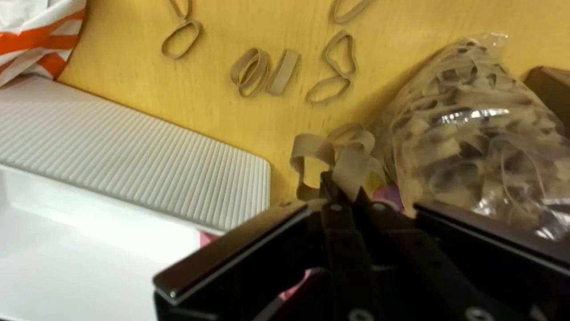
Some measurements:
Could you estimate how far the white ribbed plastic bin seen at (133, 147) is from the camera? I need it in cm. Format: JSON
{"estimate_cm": 35.6}
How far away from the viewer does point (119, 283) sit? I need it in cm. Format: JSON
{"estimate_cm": 50.9}
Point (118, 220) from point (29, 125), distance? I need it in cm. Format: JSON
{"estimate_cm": 25.9}
